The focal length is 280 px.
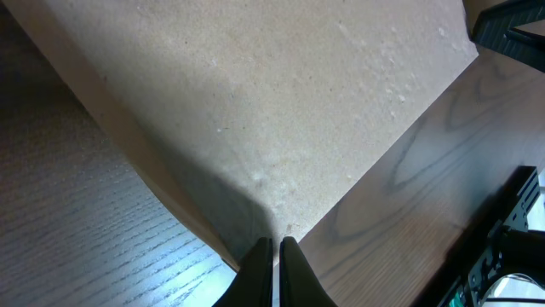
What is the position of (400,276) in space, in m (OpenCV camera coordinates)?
(0.148, 0.144, 0.322)

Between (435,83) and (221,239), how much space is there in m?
0.139

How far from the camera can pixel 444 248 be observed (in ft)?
1.226

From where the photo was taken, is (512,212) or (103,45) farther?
(512,212)

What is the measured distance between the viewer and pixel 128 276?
0.564ft

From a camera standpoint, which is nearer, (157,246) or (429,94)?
(429,94)

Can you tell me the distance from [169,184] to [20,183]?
0.371 feet

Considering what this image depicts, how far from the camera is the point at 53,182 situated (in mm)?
151

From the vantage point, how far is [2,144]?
0.458ft

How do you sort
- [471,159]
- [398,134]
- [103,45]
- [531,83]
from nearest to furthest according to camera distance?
[103,45], [398,134], [471,159], [531,83]

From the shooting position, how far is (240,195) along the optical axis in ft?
0.302

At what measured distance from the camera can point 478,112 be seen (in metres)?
0.413

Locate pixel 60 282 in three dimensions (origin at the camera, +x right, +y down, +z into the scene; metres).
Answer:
(-0.121, 0.072, 0.154)

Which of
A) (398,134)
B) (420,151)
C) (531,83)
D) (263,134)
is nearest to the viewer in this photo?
(263,134)

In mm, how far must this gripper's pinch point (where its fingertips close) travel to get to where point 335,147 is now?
48

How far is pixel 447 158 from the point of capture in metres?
0.370

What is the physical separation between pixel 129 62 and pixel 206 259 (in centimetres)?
15.8

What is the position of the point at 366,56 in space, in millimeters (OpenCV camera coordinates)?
(41, -43, 122)

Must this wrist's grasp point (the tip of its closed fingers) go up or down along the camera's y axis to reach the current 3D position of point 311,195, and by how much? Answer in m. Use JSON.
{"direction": "up", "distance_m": 0.018}

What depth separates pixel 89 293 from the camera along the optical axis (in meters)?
0.161

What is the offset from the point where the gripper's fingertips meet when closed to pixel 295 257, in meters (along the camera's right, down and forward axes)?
(0.007, -0.005, -0.020)

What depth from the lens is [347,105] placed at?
0.380 ft

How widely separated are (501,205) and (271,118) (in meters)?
0.520

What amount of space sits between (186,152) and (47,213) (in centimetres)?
12.2

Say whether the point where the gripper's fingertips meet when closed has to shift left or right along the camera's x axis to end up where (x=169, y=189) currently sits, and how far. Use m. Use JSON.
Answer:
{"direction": "left", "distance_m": 0.035}

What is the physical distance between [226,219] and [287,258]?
0.025m

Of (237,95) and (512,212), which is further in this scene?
(512,212)
